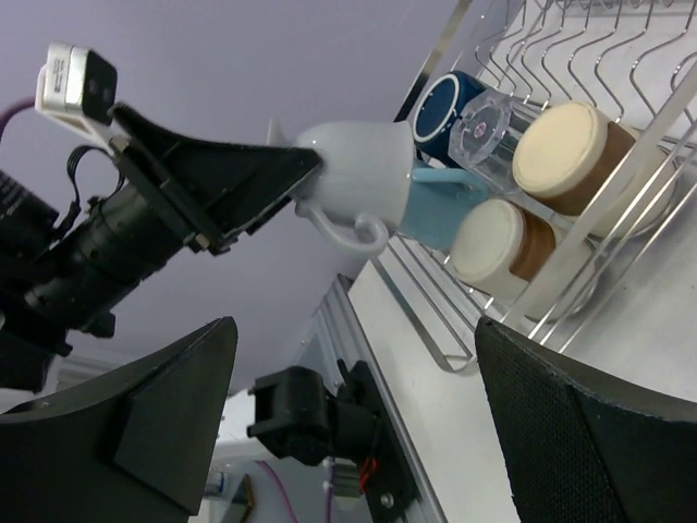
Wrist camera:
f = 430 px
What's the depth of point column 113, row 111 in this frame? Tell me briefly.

About 9.1 inches from the camera.

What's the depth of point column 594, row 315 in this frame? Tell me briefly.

About 13.0 inches from the camera.

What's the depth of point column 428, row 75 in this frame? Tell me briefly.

About 18.7 inches from the camera.

